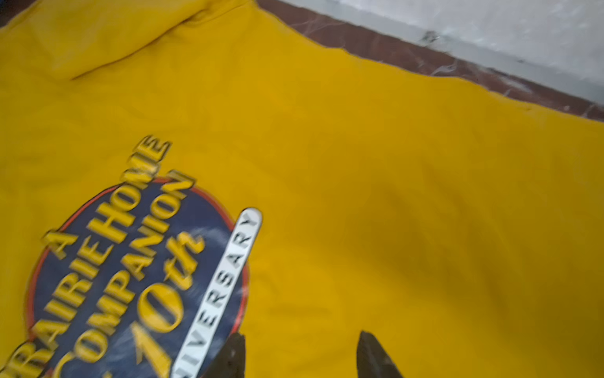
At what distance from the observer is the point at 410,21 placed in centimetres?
30.3

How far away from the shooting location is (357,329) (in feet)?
0.65

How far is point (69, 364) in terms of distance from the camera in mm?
184

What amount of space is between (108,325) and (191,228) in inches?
3.36

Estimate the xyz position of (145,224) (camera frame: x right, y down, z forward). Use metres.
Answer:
(-0.126, 0.027, 0.212)

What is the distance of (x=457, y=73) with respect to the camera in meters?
0.27

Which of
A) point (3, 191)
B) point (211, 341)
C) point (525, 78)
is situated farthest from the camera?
point (525, 78)

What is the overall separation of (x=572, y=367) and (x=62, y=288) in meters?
0.38

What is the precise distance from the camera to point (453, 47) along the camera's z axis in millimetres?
296

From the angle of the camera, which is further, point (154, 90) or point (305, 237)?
point (154, 90)

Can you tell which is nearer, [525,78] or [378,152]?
[378,152]

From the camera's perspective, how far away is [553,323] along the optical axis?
201mm

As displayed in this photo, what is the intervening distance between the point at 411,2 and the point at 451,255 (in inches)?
9.68

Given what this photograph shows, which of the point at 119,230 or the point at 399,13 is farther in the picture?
the point at 399,13

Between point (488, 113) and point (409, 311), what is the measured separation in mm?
186

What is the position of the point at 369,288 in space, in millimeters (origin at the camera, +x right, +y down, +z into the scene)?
(52, 72, 206)

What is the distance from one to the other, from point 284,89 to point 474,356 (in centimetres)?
25.3

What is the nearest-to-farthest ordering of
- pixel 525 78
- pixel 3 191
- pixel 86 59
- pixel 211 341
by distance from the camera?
pixel 211 341, pixel 3 191, pixel 86 59, pixel 525 78

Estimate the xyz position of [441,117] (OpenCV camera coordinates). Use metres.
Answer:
(0.129, -0.062, 0.250)

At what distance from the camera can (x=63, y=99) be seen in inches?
9.51

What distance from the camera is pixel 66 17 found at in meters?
0.26

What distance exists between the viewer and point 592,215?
225 millimetres

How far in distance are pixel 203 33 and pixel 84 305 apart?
0.24 meters
